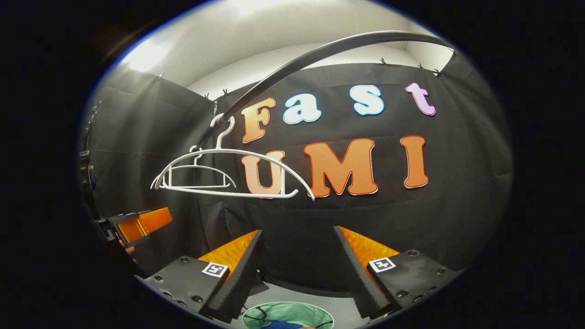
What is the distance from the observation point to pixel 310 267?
0.756m

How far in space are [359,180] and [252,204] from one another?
71.7 cm

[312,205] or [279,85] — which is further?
[279,85]

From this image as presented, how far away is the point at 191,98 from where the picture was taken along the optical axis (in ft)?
2.887

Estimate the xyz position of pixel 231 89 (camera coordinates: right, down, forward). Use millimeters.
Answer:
(-603, -857, 1130)

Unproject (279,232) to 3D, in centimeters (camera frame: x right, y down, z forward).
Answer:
(-9.3, 47.4, 86.8)

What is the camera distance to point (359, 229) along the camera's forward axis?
702 millimetres

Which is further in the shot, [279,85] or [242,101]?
[279,85]

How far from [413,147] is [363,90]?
505 mm

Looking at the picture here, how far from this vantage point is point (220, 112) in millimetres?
1132

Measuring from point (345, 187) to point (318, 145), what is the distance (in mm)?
304

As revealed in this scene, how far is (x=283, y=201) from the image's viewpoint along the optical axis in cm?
87.5

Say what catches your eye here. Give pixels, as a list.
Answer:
- rail [319,52]
- laundry hamper [293,314]

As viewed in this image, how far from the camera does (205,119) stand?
3.484 ft

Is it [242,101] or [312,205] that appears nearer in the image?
[242,101]

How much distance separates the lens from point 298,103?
2.921 feet

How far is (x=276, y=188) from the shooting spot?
2.992 feet

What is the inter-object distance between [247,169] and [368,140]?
2.655 feet
